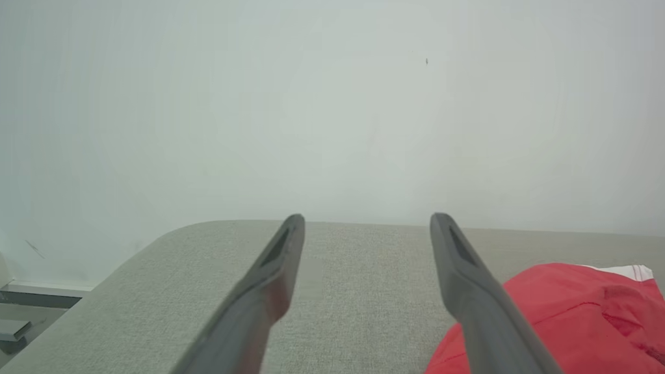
**Question:** Of the surface at x=404, y=261 and the garment near x=584, y=345, which one is farther from the camera?
**Answer:** surface at x=404, y=261

**Question:** Camera-to-surface at x=49, y=114 range, in cm? Roughly is fine.
**Answer:** 65

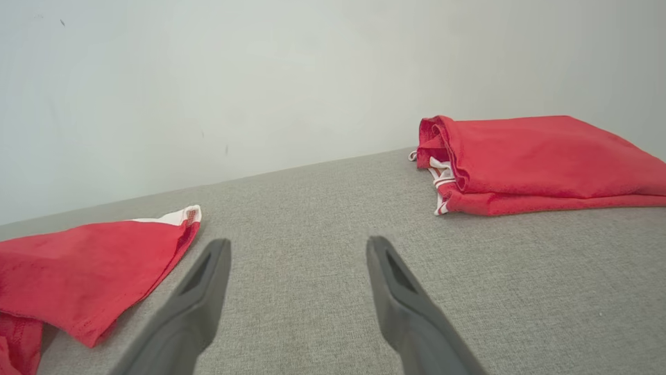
**Question:** Of the garment near x=5, y=288 and the surface at x=105, y=46, which one is farther from the camera?
**Answer:** surface at x=105, y=46

**Question:** Camera-to-surface at x=99, y=302 range, in cm? Roughly is fine.
**Answer:** 22

